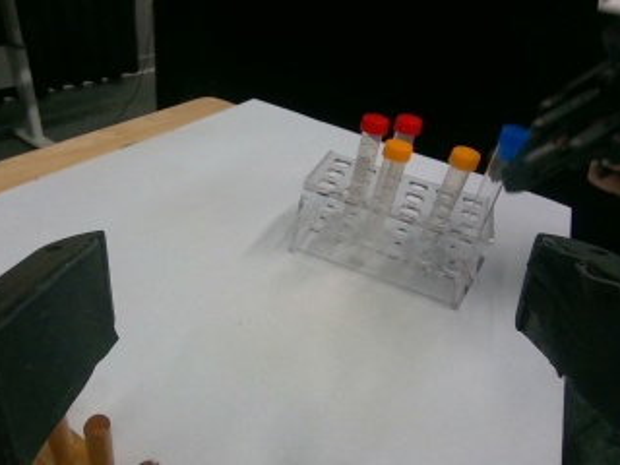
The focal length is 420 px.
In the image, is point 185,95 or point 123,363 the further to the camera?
point 185,95

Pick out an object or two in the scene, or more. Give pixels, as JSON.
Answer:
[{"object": "clear acrylic tube rack", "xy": [392, 241]}]

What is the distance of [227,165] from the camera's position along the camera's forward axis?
1.664 feet

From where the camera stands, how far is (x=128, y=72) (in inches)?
97.28

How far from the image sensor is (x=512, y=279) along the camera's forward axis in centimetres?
41.5

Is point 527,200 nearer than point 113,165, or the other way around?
point 113,165

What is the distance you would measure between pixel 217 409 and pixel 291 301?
0.361ft

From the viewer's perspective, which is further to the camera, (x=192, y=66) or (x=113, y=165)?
(x=192, y=66)

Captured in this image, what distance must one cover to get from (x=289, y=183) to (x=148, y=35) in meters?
2.554

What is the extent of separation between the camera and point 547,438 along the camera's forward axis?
0.279m

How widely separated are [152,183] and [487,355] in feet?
1.182

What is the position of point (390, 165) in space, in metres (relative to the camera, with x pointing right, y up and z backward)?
(0.060, 0.051, -0.327)

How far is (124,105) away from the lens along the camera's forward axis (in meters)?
2.176

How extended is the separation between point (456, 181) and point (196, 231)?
23.1 centimetres

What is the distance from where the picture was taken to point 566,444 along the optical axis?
11.77 inches

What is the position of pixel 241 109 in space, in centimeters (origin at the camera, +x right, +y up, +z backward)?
(-11.2, 19.8, -67.2)

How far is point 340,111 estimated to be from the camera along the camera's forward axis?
50.10 inches

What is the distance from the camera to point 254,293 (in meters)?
0.338
